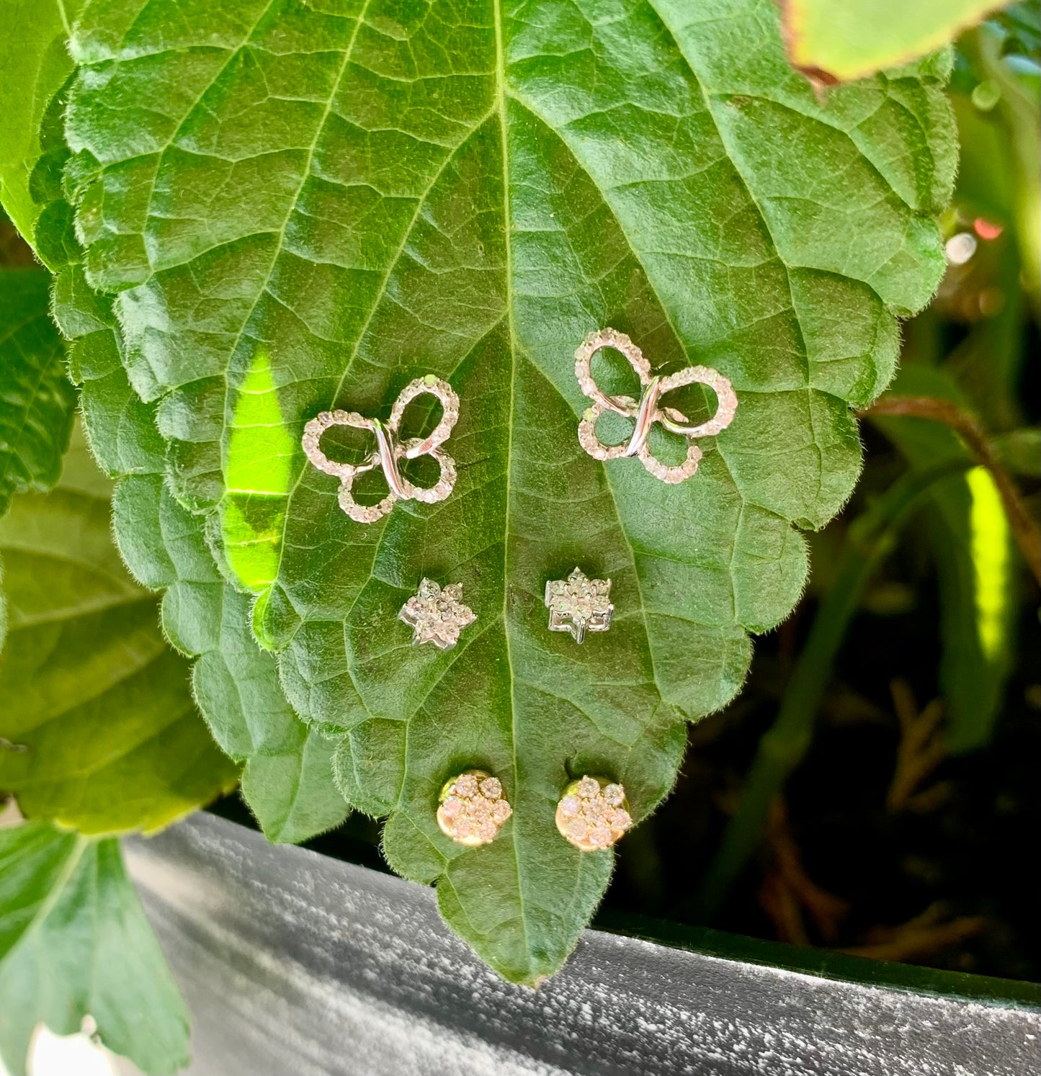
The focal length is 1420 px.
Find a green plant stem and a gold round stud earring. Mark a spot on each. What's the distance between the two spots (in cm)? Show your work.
Green plant stem: at (812, 677), depth ≈ 15.2 cm
Gold round stud earring: at (472, 808), depth ≈ 10.5 cm
Gap in the image plane ≈ 3.5 cm
Depth gap = 15.2 − 10.5 = 4.7 cm
Total distance = √(gap in the image plane² + depth gap²) = √(3.5² + 4.7²) = 5.9 cm
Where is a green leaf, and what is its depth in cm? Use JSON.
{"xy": [197, 595], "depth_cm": 10.8}
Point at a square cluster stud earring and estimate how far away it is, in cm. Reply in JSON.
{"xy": [578, 605], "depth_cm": 10.4}
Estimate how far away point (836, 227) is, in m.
0.097
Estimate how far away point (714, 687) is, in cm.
10.4
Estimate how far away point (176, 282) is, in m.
0.097
